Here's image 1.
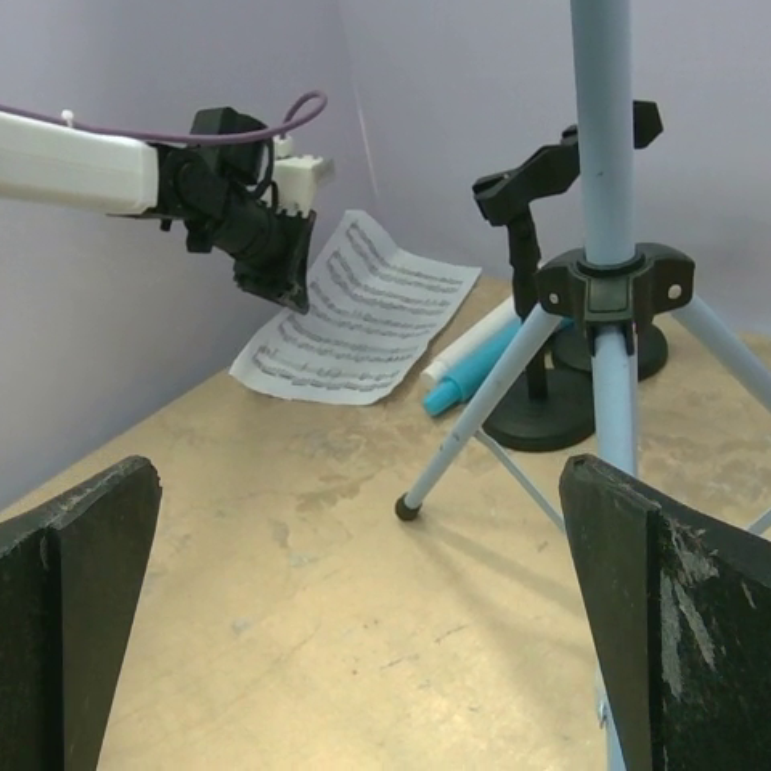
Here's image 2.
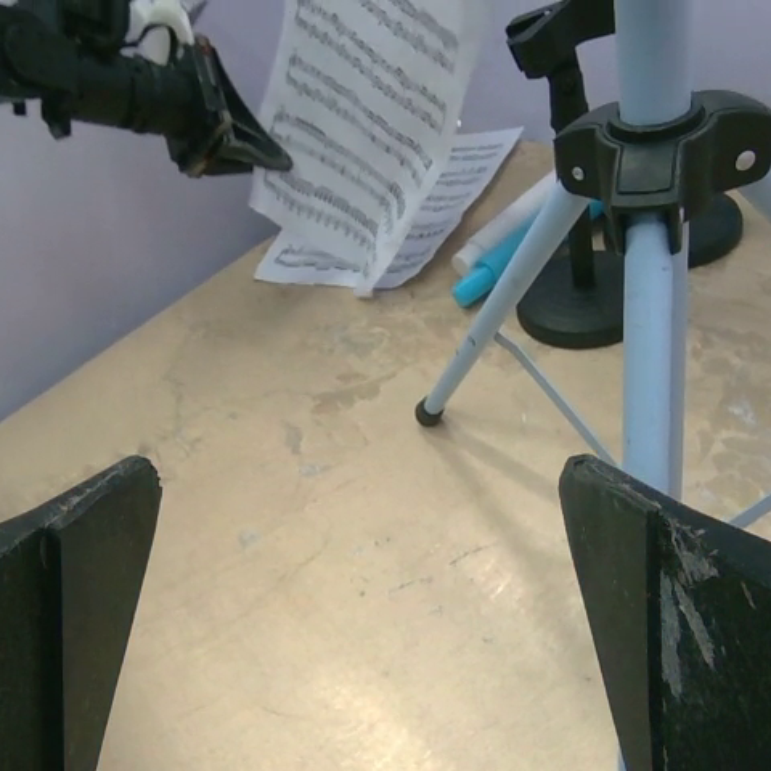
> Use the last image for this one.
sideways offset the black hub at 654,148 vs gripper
0.082 meters to the right
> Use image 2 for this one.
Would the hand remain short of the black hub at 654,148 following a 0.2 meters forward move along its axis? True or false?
False
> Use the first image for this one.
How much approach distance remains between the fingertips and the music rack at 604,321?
Roughly 0.107 meters
